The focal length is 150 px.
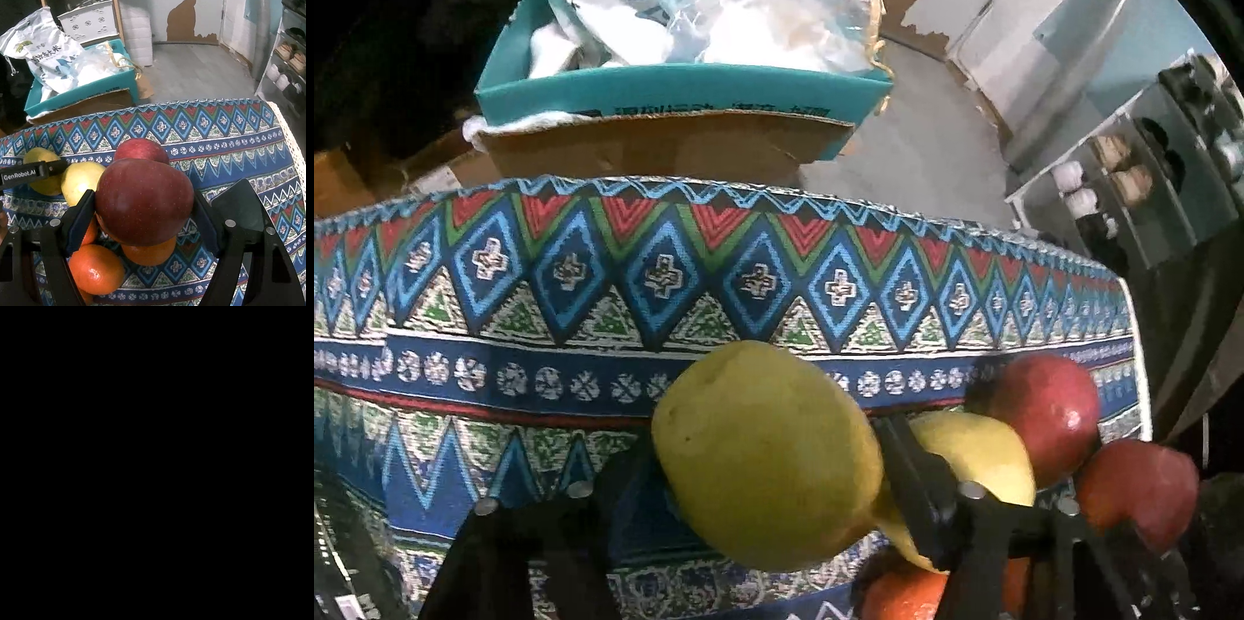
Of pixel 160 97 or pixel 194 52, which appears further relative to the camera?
pixel 194 52

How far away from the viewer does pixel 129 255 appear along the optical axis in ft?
0.44

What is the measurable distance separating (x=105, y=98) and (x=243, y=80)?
1.05m

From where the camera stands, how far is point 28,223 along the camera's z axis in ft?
0.55

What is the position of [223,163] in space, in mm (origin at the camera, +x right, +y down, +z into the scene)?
(110, 17, 220)

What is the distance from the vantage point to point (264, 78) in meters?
0.69

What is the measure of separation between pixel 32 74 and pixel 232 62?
143.1 cm

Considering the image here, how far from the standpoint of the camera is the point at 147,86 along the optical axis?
53.0cm

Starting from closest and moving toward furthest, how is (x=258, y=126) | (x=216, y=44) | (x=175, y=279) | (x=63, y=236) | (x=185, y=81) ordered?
(x=63, y=236)
(x=175, y=279)
(x=258, y=126)
(x=185, y=81)
(x=216, y=44)

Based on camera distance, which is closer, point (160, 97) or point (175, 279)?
point (175, 279)

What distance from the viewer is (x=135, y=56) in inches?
35.37

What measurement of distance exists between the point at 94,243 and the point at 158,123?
7.91 inches

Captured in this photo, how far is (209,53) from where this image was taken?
3.661 feet

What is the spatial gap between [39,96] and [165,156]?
0.51 metres

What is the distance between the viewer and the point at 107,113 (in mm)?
248

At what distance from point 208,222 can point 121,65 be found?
0.39m

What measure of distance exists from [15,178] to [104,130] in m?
0.16

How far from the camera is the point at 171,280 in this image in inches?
5.70

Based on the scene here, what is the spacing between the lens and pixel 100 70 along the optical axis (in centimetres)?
37.4

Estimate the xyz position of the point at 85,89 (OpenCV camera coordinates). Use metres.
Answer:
(-0.177, -0.169, 0.351)

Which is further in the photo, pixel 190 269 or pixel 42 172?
pixel 190 269

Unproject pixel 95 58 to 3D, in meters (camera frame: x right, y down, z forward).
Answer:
(-0.157, -0.266, 0.347)

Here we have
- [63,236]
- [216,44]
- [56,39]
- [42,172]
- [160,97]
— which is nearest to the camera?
[63,236]
